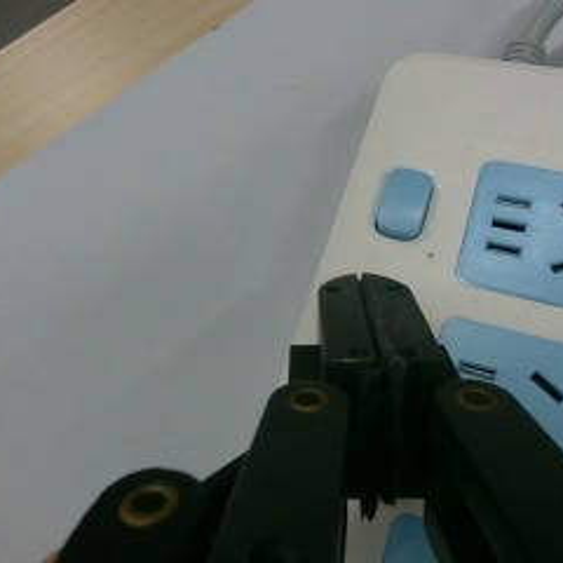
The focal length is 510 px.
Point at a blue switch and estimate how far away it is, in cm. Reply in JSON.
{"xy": [407, 193], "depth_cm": 12.6}
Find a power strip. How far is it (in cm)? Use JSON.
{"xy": [496, 205], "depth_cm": 12.3}
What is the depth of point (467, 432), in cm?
6.4
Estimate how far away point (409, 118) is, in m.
0.136
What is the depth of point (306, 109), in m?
0.184
